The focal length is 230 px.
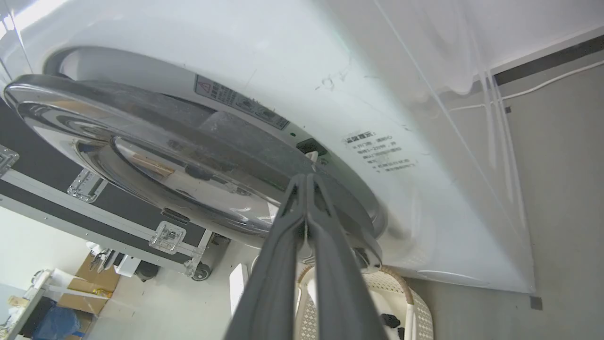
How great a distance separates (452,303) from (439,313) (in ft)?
0.112

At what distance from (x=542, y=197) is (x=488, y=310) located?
24.2cm

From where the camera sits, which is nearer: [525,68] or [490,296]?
[490,296]

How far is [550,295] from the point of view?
36.0cm

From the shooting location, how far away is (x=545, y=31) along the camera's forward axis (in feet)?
1.535

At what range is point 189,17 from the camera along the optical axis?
103mm

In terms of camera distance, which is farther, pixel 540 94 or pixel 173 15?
pixel 540 94

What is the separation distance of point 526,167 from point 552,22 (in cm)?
31.1

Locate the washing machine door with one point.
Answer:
[141, 155]

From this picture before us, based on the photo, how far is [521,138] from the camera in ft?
1.676

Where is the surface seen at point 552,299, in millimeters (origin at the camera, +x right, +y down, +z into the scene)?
(421, 220, 356)

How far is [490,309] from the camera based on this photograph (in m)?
0.409

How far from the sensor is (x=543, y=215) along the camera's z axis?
41.9 centimetres

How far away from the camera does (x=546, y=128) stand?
1.588 feet

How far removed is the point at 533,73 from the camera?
54.7cm

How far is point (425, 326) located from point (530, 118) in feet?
1.712

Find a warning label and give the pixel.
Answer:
[240,101]

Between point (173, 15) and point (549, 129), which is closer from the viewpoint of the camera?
point (173, 15)

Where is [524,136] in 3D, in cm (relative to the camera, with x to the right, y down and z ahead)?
(51.2, -6.9, 50.8)
